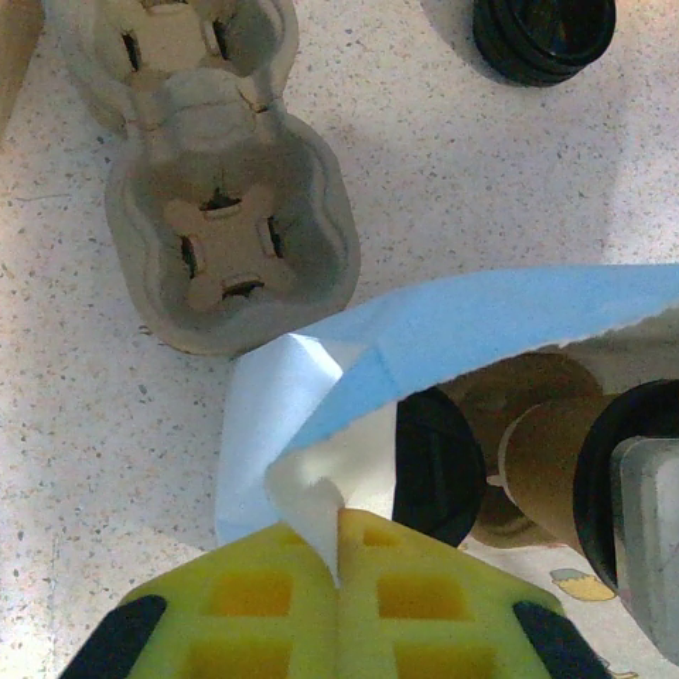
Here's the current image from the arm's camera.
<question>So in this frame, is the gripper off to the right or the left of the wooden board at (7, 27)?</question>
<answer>right</answer>
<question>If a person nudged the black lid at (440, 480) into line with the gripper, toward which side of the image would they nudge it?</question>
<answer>left</answer>
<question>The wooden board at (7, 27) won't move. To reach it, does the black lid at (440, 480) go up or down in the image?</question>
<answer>up</answer>
